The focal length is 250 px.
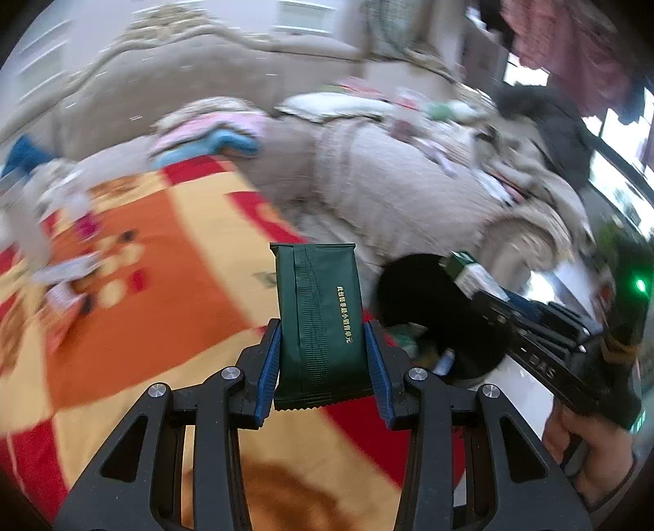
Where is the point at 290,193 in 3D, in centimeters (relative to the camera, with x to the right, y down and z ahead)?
(-16.7, -36.3, 120.2)

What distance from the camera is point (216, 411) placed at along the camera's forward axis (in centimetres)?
5.9

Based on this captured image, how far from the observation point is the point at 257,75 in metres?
1.223

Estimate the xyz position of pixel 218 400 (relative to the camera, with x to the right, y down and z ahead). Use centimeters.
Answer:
(-3.2, 4.0, 6.3)

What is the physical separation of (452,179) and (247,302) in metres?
0.825

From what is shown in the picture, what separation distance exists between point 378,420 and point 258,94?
1.745 meters

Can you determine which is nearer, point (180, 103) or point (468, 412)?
point (468, 412)

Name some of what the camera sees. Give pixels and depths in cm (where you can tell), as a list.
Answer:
- dark green flat packet (319, 323): 11.7 cm
- carton (470, 274): 19.9 cm
- bin (425, 294)

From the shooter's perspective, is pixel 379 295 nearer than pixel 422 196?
Yes

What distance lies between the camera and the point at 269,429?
15.3 cm

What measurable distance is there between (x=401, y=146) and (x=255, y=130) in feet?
2.010

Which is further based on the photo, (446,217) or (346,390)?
(446,217)

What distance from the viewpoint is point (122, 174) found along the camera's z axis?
2.276 ft

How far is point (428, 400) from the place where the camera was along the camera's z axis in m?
0.064

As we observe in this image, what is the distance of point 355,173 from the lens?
3.337 ft

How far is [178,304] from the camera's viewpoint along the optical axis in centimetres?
22.0

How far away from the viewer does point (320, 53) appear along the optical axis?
1.362 metres

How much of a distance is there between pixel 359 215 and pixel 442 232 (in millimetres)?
424
